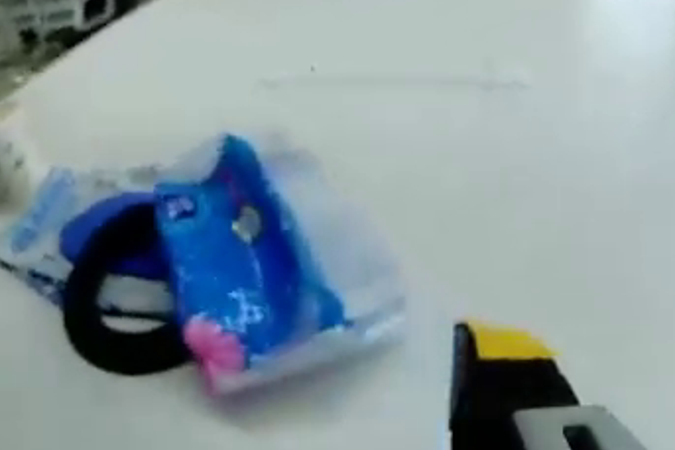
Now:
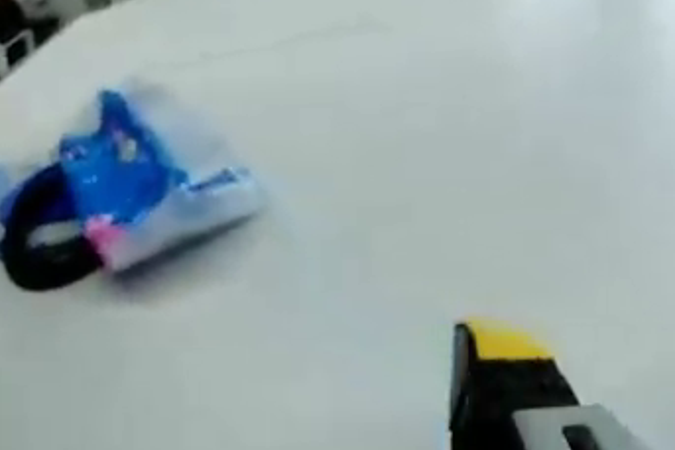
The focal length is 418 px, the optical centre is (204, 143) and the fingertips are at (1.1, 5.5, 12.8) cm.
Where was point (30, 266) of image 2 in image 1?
[94, 329]
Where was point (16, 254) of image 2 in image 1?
[80, 307]
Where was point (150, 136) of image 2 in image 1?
[288, 222]
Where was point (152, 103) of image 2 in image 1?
[288, 170]
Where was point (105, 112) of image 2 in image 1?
[223, 161]
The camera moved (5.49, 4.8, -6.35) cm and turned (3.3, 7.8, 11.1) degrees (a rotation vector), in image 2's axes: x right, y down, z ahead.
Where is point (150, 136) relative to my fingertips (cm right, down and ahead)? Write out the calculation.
Same point in image 1: (288, 222)
Lens distortion: small
Corrected for the turn = (288, 222) rotated by (-3.3, -7.8, -11.1) degrees = (247, 233)
Disparity in x = 247 − 150 = 97 px
Pixels from centre = 247 − 204 = 43 px
Depth = (focal length × move right − pixels from centre × move ahead) / disparity = (418 × 5.49 − 43 × (-6.35)) / 97 = (2294.82 − (-273.05)) / 97 = 2567.87 / 97 = 26.5 cm
Right of the camera = (x − centre x) × depth / focal length = (150 − 204) × 26.5 / 418 = -3.4 cm
Down from the camera = (y − centre y) × depth / focal length = (136 − 143) × 26.5 / 418 = -0.4 cm
From the fingertips = (right, down, depth) − fingertips = (-3.4, -0.4, 26.5) − (1.1, 5.5, 12.8) = (-4.5, -5.9, 13.7) cm
Between the fingers? no
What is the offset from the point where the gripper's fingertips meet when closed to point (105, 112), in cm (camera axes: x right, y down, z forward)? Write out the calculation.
Same point in image 1: (223, 161)
Lens distortion: small
Corrected for the turn = (223, 161) rotated by (-3.3, -7.8, -11.1) degrees = (172, 187)
Disparity in y = 187 − 112 = 75 px
Pixels from centre = 187 − 143 = 44 px
Depth = (focal length × move down − pixels from centre × move ahead) / disparity = (418 × 4.8 − 44 × (-6.35)) / 75 = (2006.4 − (-279.4)) / 75 = 2285.8 / 75 = 30.5 cm
Right of the camera ≈ -7.4 cm
Down from the camera ≈ -2.2 cm
From the fingertips = (right, down, depth) − fingertips = (-7.4, -2.2, 30.5) − (1.1, 5.5, 12.8) = (-8.5, -7.7, 17.7) cm
Between the fingers? no
